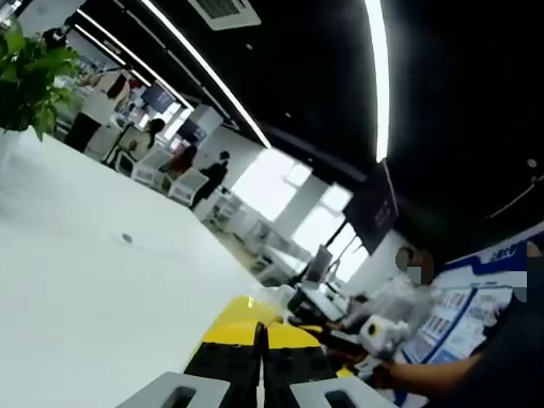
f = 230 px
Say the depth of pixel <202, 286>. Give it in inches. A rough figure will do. 25 in
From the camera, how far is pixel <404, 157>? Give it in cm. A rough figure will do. 271 cm
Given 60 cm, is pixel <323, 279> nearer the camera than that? nope
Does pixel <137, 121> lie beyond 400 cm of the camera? nope
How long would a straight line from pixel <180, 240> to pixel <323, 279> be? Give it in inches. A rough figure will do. 34 in
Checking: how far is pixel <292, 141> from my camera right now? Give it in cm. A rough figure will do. 460 cm
